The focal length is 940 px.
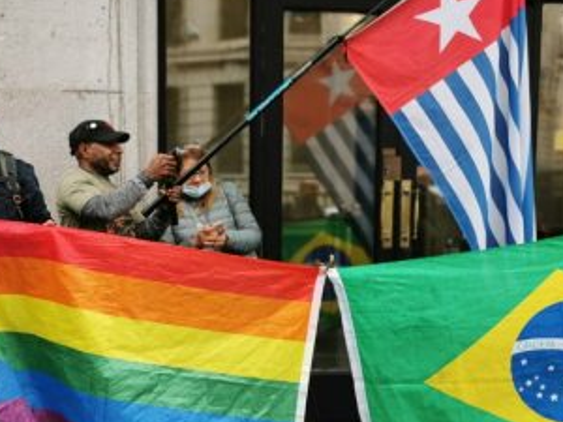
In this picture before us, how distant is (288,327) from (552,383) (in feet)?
4.10

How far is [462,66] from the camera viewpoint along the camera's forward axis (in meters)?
4.29

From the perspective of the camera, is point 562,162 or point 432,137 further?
point 562,162

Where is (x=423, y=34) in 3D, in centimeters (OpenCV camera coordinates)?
(63, -78, 427)

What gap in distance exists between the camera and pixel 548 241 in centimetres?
436

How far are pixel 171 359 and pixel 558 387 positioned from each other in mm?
1775

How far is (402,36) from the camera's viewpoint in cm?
427

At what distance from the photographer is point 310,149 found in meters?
6.46

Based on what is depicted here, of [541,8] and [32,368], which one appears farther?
[541,8]

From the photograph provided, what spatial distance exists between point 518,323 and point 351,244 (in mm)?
2413

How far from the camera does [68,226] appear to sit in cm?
490

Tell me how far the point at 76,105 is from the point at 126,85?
32 cm

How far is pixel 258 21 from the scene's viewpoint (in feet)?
20.8

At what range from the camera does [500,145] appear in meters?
4.37

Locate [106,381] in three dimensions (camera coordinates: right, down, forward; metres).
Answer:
(-0.78, 0.76, 4.09)

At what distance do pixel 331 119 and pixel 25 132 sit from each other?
2.11 m

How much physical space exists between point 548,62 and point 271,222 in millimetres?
2353

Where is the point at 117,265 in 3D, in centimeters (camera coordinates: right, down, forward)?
(-74, 24, 418)

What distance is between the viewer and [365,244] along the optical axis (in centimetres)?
661

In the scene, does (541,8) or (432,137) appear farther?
(541,8)

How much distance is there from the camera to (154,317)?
164 inches
